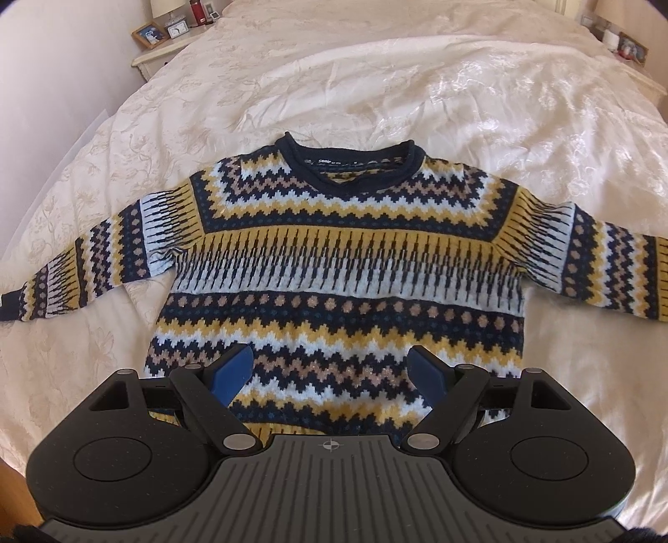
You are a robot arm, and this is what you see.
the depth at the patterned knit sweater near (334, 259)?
about 33.8 centimeters

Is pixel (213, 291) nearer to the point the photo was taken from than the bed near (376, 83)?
yes

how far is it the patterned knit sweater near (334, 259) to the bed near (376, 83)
about 38.5 centimeters

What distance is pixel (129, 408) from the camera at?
about 6.5 centimeters

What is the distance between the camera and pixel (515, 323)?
about 26.4 centimeters

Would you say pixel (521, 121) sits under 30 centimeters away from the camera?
no

